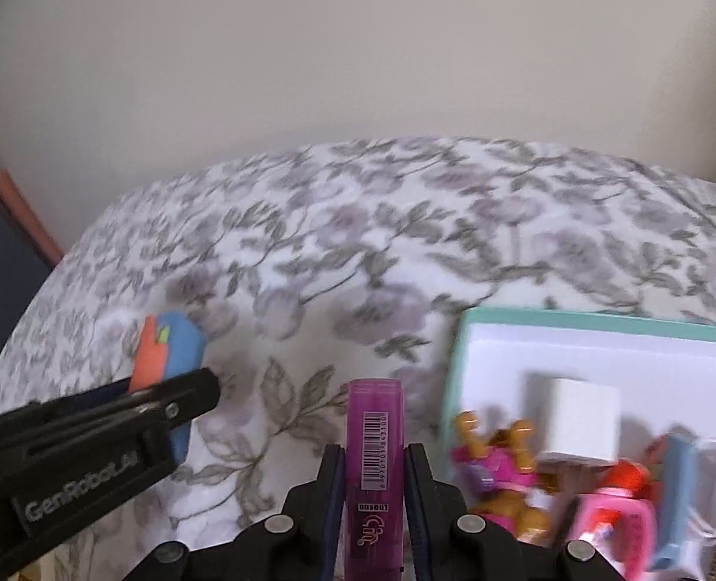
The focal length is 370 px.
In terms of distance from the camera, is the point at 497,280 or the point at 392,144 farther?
the point at 392,144

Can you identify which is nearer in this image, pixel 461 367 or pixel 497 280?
pixel 461 367

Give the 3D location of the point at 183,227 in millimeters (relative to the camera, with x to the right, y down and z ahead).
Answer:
(-245, -98, 470)

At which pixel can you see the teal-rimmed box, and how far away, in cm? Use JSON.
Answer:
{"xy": [629, 331], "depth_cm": 18.0}

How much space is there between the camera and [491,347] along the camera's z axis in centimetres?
21.8

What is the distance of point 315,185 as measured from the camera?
0.428 metres

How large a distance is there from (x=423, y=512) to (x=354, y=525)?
3.3cm

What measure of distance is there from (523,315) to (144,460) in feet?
0.663

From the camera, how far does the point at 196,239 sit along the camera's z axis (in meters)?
0.428

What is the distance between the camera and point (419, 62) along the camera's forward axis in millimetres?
397

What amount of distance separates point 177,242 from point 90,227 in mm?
472

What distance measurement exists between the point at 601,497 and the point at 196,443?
0.831 feet

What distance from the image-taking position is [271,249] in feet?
1.154

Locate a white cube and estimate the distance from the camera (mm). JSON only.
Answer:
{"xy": [579, 419], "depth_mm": 148}

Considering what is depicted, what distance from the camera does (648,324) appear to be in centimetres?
17.2

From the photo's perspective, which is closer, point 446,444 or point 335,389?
point 446,444

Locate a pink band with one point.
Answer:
[615, 526]

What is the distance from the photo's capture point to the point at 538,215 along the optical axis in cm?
29.6

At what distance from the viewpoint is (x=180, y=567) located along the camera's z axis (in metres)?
0.052

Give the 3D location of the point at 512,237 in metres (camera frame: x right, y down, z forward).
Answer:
(0.128, -0.049, 0.284)

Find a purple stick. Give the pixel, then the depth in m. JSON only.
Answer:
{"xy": [373, 487], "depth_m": 0.102}
